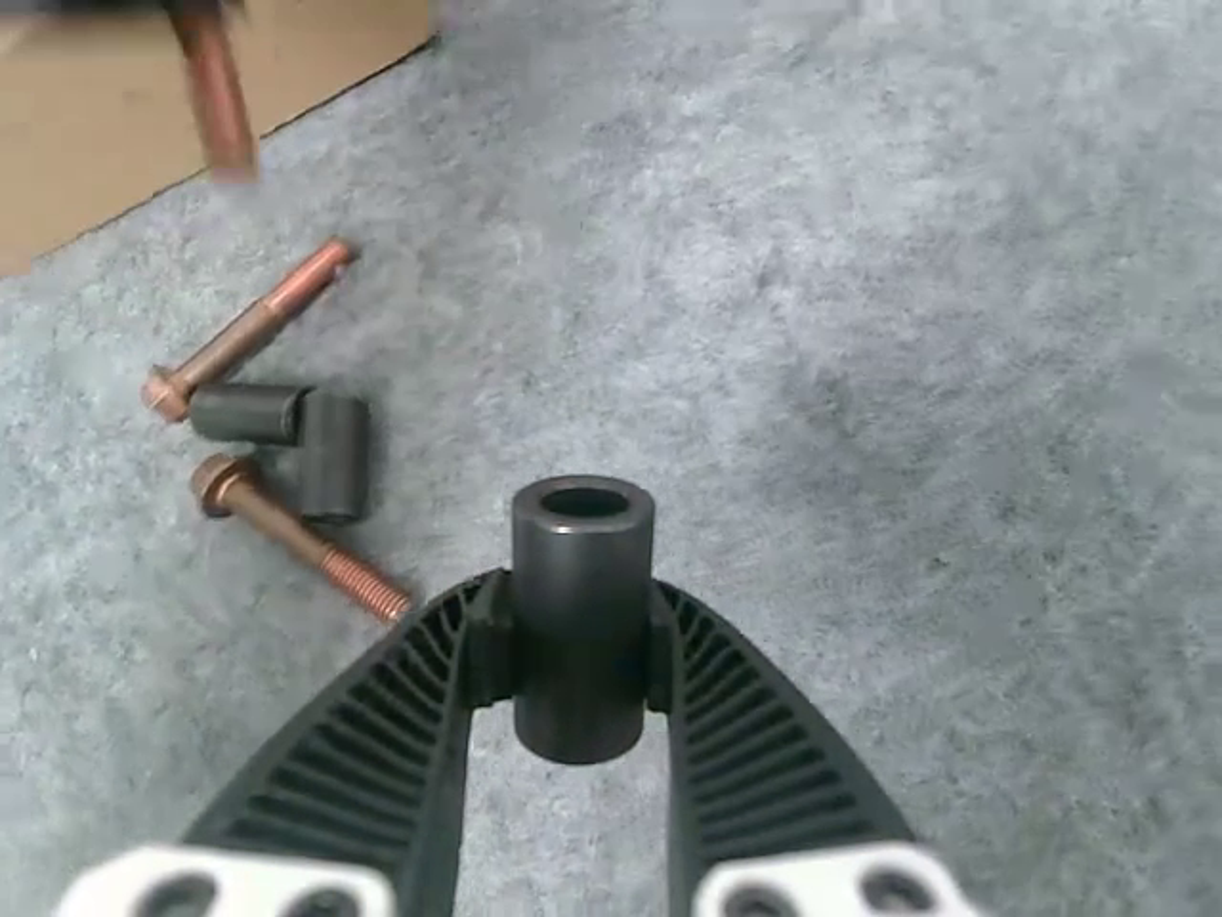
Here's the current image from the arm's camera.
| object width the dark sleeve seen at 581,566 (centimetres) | 1.8 |
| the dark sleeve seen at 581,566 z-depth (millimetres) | 111 |
